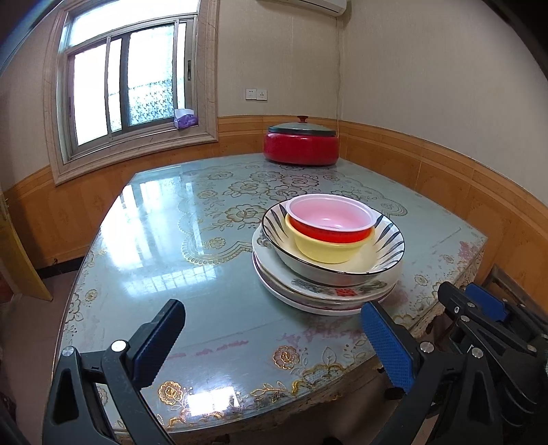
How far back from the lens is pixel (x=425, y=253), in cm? Estimated at 32.9 cm.
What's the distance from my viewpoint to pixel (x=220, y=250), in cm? Roughly 33.4 cm from the viewpoint.
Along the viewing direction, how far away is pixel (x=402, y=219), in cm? Roughly 43.9 cm from the viewpoint.
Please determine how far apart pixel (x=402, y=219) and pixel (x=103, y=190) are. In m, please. They're about 1.790 m apart.
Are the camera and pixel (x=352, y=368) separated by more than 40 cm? No
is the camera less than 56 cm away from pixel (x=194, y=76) No
